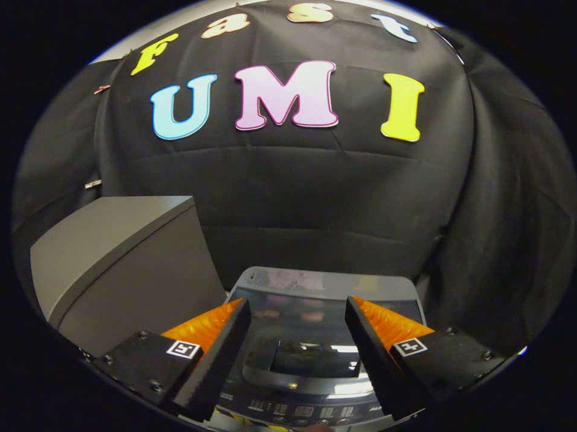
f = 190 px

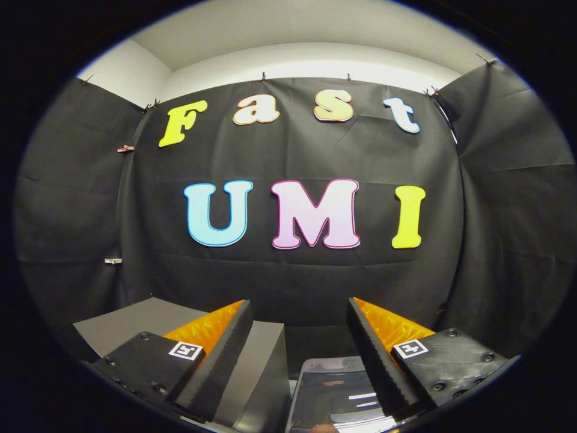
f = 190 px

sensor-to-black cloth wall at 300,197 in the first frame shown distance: 22.3 in
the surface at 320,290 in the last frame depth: 23.7 in
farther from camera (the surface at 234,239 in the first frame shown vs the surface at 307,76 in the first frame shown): the surface at 234,239 in the first frame shown
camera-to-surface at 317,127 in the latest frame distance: 25.2 in
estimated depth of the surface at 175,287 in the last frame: 25.6 in
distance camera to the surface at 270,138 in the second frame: 25.7 in
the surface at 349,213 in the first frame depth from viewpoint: 22.4 in
